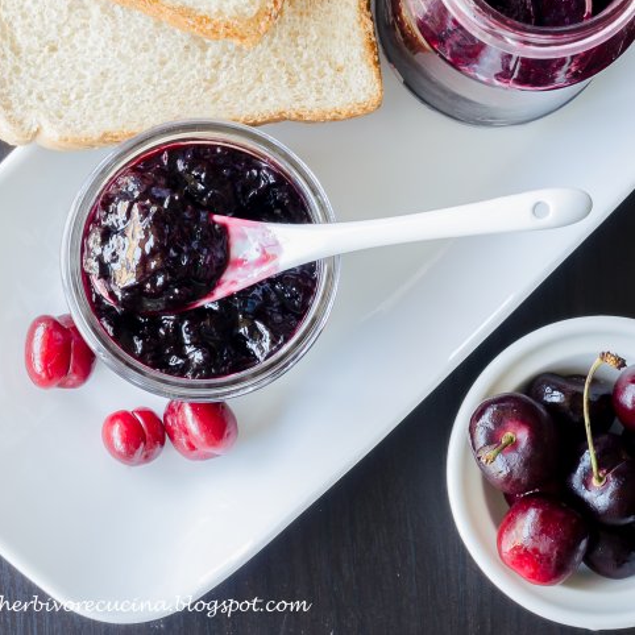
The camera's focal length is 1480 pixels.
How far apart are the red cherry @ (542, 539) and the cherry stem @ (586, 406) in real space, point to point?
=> approximately 3.9 centimeters
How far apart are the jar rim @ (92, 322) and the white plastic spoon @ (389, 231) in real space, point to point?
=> approximately 8.2 centimeters
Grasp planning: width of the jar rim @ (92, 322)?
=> approximately 7.4 centimeters
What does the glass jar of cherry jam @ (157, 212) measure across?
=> approximately 7.3 centimeters
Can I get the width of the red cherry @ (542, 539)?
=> approximately 2.4 centimeters
